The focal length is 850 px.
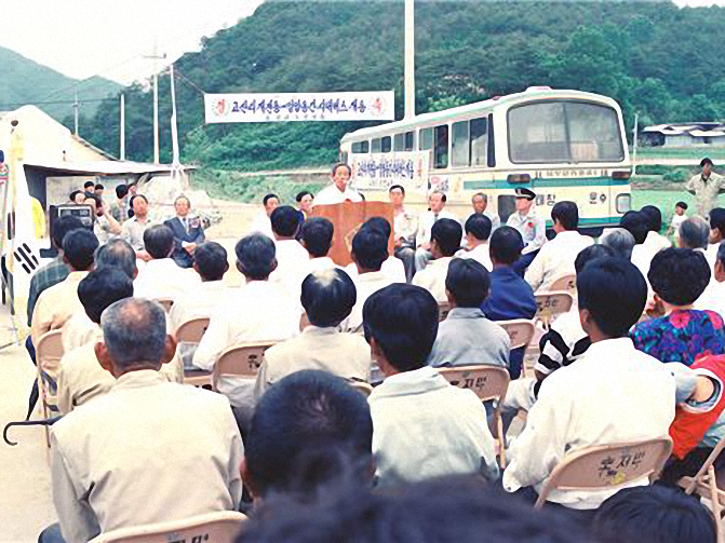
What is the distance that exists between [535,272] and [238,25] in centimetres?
4214

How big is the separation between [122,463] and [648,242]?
503 cm

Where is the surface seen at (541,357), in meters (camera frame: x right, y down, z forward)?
(0.74, 0.36, 3.53)

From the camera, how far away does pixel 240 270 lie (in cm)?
429

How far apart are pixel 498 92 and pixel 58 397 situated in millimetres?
30096

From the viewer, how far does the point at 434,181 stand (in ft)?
40.9

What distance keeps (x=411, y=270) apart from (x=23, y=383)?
398 centimetres

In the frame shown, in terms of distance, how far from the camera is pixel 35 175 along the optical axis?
52.0 feet

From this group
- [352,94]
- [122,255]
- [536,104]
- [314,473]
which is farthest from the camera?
[352,94]

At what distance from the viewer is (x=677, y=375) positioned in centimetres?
279

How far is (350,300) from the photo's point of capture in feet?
11.3

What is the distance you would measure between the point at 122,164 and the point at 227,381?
82.0ft

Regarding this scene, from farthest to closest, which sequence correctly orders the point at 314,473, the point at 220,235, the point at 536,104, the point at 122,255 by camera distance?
the point at 220,235, the point at 536,104, the point at 122,255, the point at 314,473

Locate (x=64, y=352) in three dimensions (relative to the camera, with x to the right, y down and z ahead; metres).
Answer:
(-1.46, 0.40, 4.19)

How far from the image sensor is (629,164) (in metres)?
11.1

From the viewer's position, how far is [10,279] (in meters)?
7.89

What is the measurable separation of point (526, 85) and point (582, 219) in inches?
870

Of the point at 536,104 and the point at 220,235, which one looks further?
the point at 220,235

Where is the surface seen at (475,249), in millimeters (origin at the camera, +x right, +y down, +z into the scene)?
(823, -157, 6190)

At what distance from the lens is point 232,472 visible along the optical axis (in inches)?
94.4

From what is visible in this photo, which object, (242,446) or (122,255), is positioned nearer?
(242,446)

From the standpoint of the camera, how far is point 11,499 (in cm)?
421

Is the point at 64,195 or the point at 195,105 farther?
the point at 195,105
